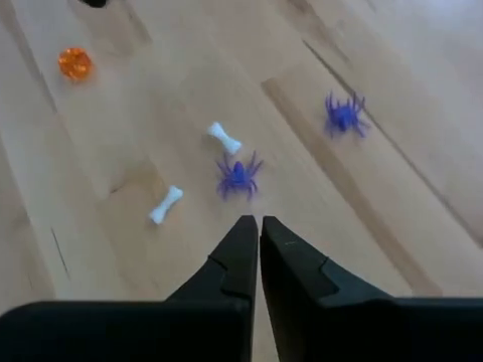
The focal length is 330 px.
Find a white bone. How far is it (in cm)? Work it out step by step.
Pixel: (175, 194)
Endpoints: (153, 221), (178, 188)
Size in the image = sqrt((178 - 153)^2 + (221 - 188)^2) = 41 px
True size: about 2.5 cm
Distance = focal length * true size / size in the image = 330 * 2.5 / 41 = 20.1 cm
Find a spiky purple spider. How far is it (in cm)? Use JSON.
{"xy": [237, 181], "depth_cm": 20.1}
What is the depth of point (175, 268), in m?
0.190
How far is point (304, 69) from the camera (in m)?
0.219
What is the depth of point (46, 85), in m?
0.245
